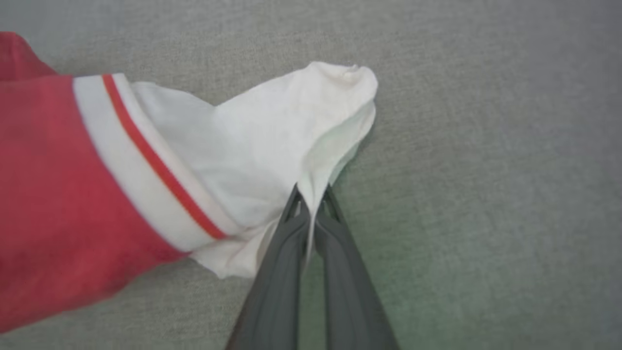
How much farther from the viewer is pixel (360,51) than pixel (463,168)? Pixel (360,51) is 2.3 centimeters farther back.
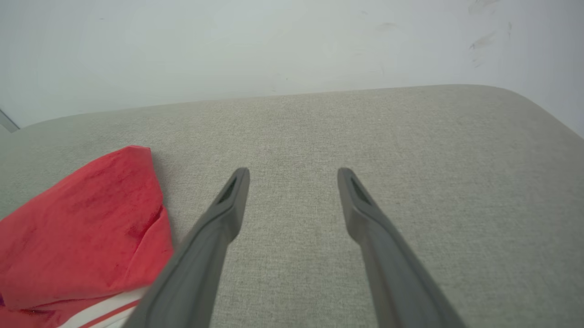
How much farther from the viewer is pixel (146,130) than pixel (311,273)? Pixel (146,130) is 19.3 centimeters farther back.
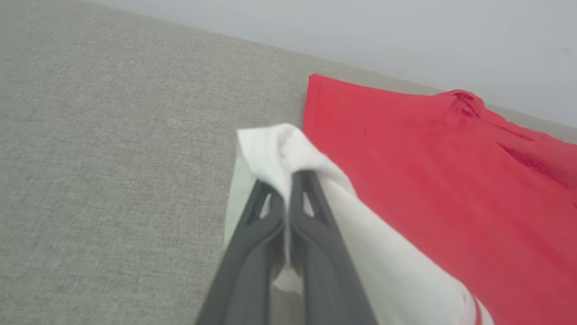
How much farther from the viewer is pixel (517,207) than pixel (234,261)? Pixel (517,207) is 24.4 centimeters farther back.
